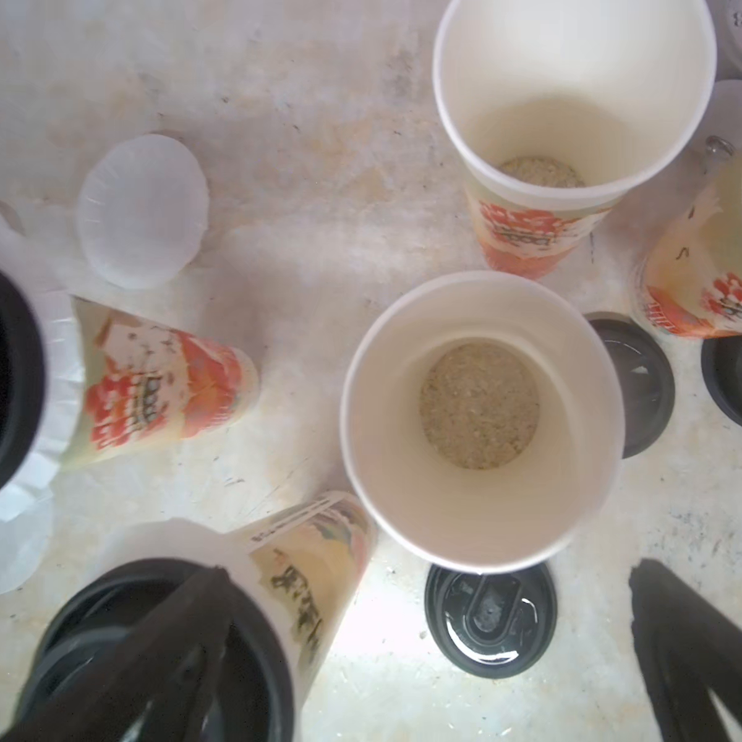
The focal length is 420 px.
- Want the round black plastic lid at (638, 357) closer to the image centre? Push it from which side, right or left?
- right
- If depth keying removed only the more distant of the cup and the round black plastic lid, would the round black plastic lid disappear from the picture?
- yes
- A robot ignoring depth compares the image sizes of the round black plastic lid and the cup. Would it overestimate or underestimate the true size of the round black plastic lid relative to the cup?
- underestimate
